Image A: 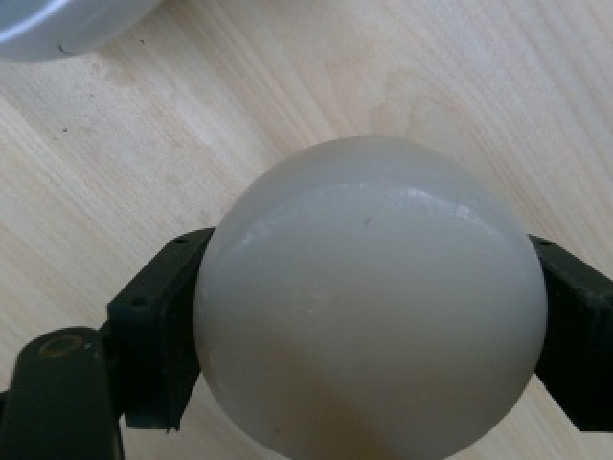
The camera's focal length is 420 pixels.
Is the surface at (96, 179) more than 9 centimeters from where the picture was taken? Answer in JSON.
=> {"result": true}
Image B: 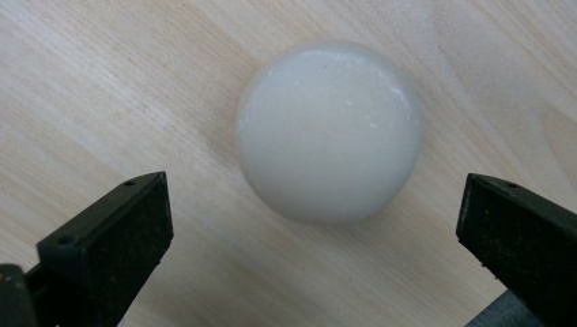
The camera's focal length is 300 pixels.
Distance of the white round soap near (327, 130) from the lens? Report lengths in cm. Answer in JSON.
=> {"result_cm": 9.7}
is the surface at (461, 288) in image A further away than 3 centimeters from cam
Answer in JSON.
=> {"result": true}
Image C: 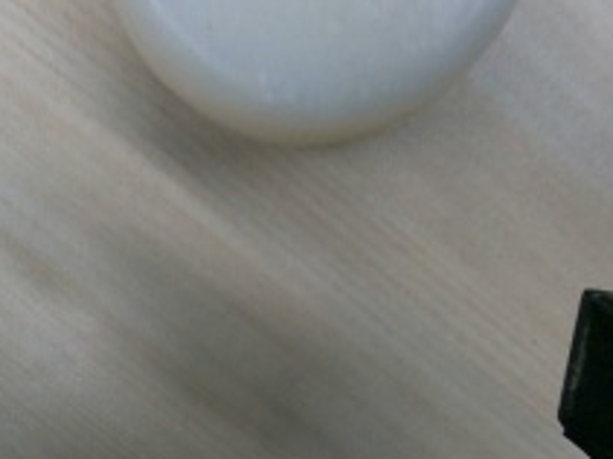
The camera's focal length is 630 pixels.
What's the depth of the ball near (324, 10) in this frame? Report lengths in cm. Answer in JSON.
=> {"result_cm": 8.7}
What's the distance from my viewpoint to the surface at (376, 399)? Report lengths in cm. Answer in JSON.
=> {"result_cm": 14.0}
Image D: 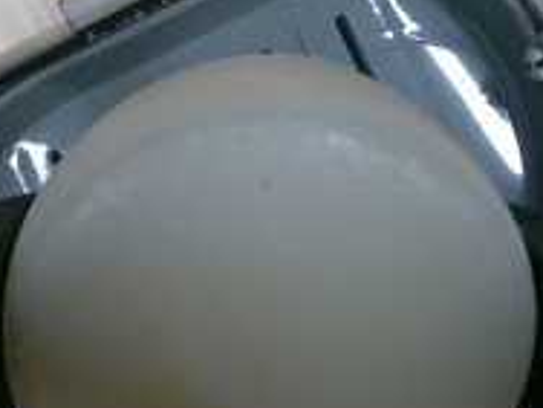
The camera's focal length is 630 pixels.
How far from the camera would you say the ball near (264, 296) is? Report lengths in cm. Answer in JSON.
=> {"result_cm": 7.1}
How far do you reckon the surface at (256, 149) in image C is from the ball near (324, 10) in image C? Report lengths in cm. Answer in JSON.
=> {"result_cm": 4.4}
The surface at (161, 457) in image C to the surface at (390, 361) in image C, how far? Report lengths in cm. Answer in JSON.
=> {"result_cm": 5.5}
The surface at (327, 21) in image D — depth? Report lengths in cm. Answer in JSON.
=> {"result_cm": 14.1}
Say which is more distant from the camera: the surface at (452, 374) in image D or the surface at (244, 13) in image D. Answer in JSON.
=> {"result": "surface at (244, 13) in image D"}
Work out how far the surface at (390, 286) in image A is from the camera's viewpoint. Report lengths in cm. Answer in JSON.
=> {"result_cm": 6.9}
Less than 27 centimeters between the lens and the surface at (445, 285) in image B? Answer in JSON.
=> {"result": true}
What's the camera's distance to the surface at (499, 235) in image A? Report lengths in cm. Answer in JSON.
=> {"result_cm": 6.7}
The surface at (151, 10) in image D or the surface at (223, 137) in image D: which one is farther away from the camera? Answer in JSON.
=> {"result": "surface at (151, 10) in image D"}
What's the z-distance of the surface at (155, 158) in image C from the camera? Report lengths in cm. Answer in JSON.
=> {"result_cm": 12.4}
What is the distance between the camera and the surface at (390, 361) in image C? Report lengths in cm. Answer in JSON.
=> {"result_cm": 13.9}
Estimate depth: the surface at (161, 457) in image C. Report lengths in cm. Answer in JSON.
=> {"result_cm": 13.4}
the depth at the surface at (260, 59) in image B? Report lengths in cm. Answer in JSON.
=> {"result_cm": 12.6}
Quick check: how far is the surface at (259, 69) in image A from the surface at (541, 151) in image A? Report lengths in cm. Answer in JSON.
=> {"result_cm": 10.7}
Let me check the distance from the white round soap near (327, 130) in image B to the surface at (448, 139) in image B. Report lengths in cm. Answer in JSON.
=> {"result_cm": 6.9}
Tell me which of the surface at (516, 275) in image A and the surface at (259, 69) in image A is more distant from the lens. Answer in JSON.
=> {"result": "surface at (259, 69) in image A"}
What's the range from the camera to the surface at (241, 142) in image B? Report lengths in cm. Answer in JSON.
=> {"result_cm": 10.4}
